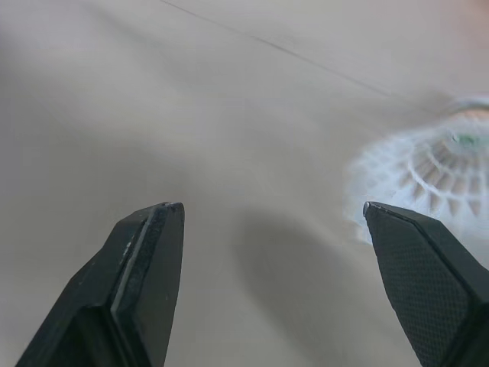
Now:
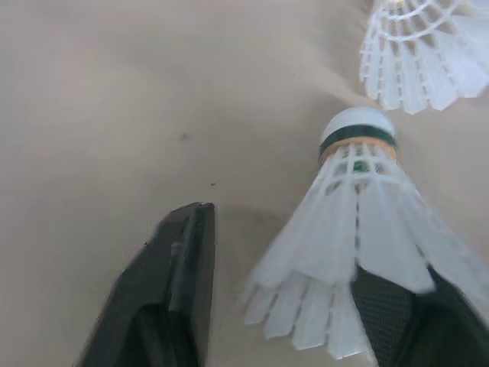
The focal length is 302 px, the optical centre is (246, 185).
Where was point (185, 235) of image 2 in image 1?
on the gripper
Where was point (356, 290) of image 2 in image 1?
on the gripper
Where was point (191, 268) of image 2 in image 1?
on the gripper
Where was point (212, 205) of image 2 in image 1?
on the gripper
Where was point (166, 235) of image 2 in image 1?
on the gripper
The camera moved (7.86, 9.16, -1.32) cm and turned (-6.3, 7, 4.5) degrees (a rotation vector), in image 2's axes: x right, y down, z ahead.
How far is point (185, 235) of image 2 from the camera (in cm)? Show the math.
Same point in image 1: it moves with the camera, so can't triangulate
Depth by eye ≈ 7.2 cm
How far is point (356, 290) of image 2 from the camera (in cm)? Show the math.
Same point in image 1: it moves with the camera, so can't triangulate
Depth by eye ≈ 7.5 cm
